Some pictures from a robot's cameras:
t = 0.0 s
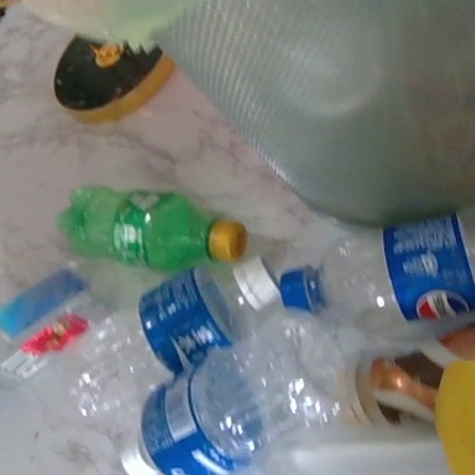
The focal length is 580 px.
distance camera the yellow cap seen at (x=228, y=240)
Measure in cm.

~40.4 cm

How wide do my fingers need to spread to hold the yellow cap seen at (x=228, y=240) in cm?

~2.8 cm

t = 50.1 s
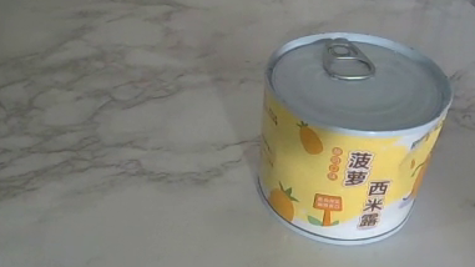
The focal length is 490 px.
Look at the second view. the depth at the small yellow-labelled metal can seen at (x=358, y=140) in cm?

~17.7 cm

